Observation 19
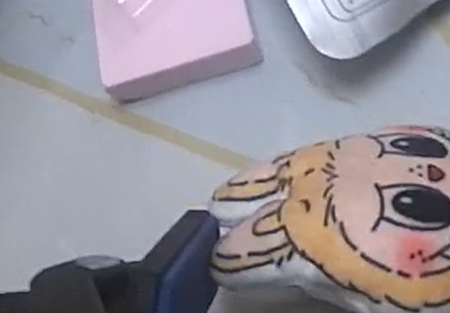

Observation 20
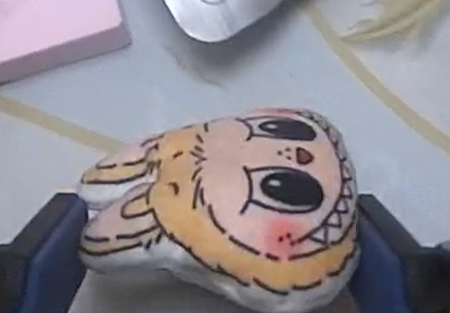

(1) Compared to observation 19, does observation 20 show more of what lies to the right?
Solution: yes
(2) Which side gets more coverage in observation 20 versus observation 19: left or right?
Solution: right
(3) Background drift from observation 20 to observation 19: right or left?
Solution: right
